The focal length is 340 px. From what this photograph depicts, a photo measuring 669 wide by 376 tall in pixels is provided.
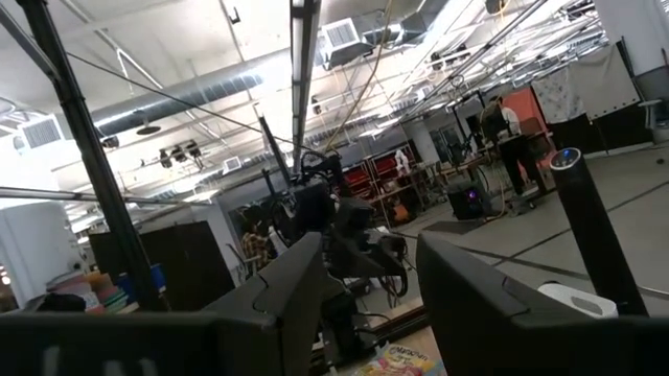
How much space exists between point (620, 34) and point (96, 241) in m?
6.77

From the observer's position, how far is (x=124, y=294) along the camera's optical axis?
2.95 meters

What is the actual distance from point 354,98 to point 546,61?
3271mm

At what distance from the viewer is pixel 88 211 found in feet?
15.12

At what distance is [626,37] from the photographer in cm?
431.4

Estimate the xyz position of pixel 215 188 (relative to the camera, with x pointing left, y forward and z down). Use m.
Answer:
(2.020, 5.500, -0.043)

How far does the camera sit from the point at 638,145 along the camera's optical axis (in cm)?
459.1

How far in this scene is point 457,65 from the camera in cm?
577.1

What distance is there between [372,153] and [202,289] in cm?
344.0

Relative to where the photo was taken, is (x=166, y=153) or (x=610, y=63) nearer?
(x=610, y=63)

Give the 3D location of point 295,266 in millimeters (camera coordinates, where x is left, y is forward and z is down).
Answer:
(10, 80, 18)

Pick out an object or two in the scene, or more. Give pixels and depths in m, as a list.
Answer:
- person [509, 141]: 5.181 m

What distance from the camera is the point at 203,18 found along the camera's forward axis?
3.47 meters

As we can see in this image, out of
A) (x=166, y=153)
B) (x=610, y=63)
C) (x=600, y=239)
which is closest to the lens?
(x=600, y=239)

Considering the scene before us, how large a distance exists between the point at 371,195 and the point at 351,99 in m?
1.70

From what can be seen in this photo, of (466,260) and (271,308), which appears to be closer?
(271,308)

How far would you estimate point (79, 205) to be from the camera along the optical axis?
4.56 m

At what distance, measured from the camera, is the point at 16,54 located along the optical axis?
293.3cm
